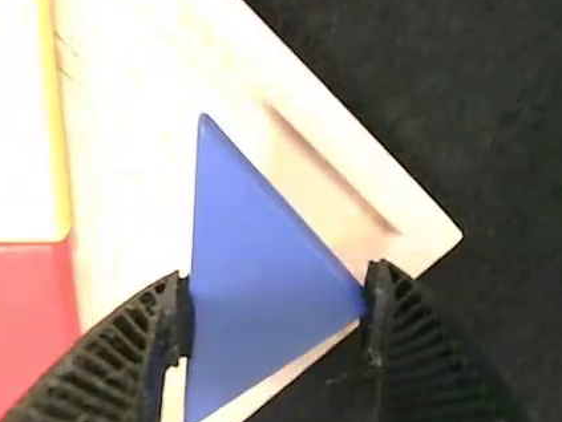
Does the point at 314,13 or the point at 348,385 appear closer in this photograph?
the point at 314,13

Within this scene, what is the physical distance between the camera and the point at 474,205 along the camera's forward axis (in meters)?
0.145

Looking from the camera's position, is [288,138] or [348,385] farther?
[348,385]

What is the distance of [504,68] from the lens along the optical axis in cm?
13.3

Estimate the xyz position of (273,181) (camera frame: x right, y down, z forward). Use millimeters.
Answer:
(-2, -7, 133)

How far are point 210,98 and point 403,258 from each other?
0.056 meters

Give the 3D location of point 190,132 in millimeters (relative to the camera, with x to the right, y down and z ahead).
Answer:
(-19, -17, 127)

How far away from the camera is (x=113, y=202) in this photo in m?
0.131

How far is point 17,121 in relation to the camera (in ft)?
0.382

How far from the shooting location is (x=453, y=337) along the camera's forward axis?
109 mm

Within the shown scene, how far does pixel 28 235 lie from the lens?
125 millimetres

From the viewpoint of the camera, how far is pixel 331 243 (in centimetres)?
14.1

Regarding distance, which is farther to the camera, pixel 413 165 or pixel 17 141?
pixel 413 165

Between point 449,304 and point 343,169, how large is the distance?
50 millimetres

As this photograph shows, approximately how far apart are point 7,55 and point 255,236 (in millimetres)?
59

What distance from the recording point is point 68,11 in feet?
0.379

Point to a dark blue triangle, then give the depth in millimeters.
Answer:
[250, 271], 123 millimeters

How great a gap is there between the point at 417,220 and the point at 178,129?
0.184 ft
